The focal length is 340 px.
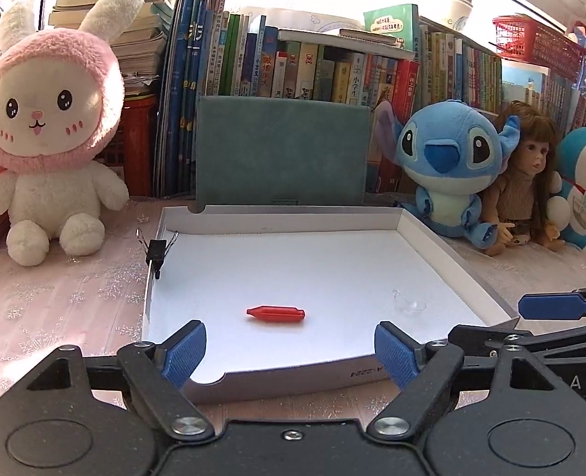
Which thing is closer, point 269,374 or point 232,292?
point 269,374

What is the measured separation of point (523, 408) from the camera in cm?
5.5

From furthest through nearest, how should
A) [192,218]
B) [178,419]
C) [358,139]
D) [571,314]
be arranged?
[358,139] → [192,218] → [571,314] → [178,419]

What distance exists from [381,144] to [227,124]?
233 millimetres

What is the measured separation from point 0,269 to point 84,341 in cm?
16.0

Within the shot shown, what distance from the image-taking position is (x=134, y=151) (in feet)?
1.329

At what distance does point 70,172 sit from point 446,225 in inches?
18.60

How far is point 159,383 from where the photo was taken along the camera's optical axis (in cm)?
7.4

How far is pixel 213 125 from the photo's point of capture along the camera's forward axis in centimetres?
38.2

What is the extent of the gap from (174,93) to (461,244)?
439mm

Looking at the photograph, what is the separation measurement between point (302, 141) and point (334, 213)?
0.096 meters

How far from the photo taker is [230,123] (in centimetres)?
38.6

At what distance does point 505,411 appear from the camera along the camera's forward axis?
0.056m

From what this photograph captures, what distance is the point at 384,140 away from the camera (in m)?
0.481

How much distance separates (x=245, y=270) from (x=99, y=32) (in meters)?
0.297

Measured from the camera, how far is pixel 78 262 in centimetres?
29.8

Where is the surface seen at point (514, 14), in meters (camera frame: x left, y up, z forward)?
(-0.451, 0.458, 0.481)

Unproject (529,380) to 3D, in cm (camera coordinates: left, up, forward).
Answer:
(-6.7, -4.0, 7.4)

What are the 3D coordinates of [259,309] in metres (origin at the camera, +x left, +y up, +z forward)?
(0.027, -0.057, 0.271)

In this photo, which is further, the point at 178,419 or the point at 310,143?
the point at 310,143

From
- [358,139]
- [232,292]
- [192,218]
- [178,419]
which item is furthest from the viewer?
[358,139]

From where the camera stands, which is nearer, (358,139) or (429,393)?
(429,393)

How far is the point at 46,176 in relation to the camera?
0.282 m
